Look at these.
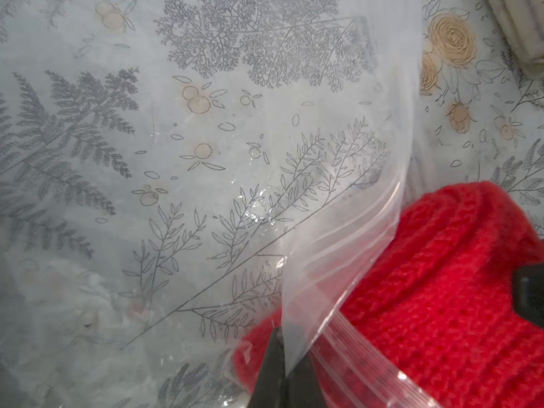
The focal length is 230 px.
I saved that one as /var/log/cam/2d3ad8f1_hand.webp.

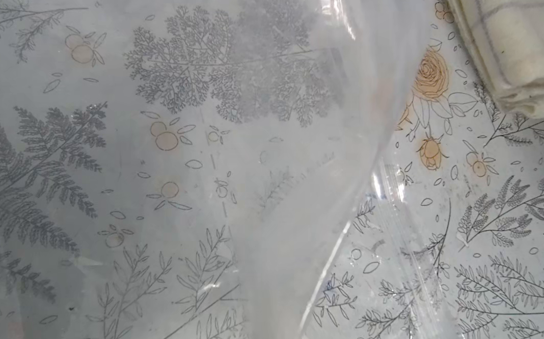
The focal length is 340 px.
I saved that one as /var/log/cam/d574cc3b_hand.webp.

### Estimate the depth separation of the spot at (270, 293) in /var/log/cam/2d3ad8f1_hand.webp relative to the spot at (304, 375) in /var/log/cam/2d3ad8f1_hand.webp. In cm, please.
roughly 4.7 centimetres

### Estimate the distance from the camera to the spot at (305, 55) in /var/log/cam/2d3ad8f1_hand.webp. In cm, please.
roughly 13.8 centimetres

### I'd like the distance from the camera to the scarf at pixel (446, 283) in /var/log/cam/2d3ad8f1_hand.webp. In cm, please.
roughly 9.9 centimetres

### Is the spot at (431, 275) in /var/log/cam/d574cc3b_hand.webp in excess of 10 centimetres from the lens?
yep

